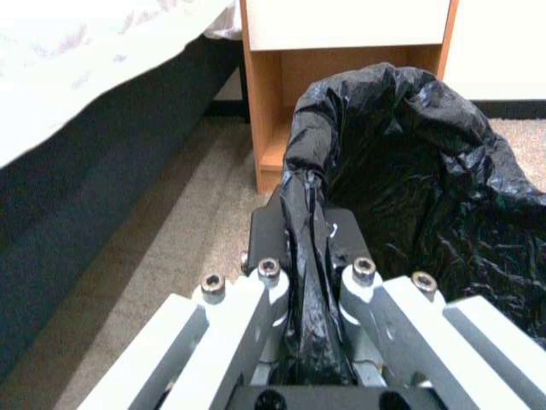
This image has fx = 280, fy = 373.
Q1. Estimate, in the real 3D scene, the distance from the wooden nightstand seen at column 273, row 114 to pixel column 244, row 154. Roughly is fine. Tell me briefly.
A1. Roughly 15 cm in a straight line.

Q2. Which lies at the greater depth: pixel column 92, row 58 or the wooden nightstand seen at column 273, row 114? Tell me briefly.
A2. Probably the wooden nightstand seen at column 273, row 114.

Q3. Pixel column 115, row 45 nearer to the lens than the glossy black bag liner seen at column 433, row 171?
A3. no

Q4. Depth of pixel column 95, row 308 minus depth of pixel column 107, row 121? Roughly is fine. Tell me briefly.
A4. About 20 cm.

